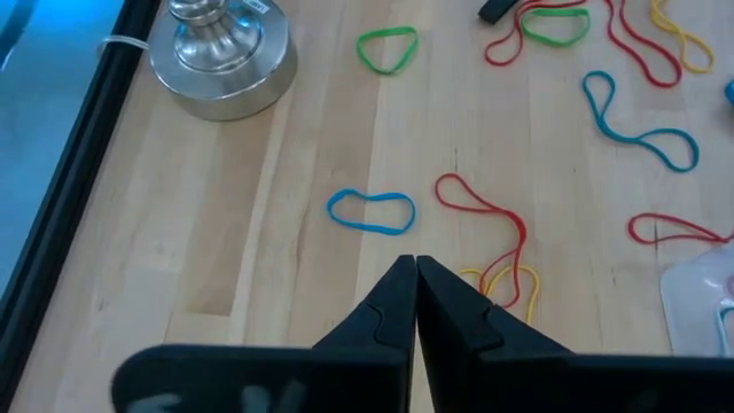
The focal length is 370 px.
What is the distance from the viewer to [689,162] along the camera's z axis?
31.9 centimetres

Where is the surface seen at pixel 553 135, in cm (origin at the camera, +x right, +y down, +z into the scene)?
(16.3, -6.7, 32.9)

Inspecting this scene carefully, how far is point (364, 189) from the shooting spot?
315mm

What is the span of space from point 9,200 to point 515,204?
1.423 feet

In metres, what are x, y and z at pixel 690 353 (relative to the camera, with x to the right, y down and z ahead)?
(0.234, 0.104, 0.268)

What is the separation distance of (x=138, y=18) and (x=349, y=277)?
33.4cm

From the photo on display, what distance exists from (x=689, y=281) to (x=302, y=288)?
301 mm

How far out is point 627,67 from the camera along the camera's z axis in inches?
13.87

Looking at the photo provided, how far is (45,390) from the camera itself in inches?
10.47

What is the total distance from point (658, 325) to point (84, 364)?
42.9 centimetres

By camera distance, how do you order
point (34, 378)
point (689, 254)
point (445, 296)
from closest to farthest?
1. point (445, 296)
2. point (34, 378)
3. point (689, 254)

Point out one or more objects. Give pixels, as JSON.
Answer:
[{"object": "blue band", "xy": [369, 209]}]

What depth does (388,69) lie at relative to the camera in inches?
14.00

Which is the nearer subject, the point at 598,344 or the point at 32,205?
the point at 598,344

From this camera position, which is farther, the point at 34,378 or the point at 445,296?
the point at 34,378

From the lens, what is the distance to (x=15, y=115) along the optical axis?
34.6 cm

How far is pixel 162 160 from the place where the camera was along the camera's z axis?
0.327 meters

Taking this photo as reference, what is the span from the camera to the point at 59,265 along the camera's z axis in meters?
0.292
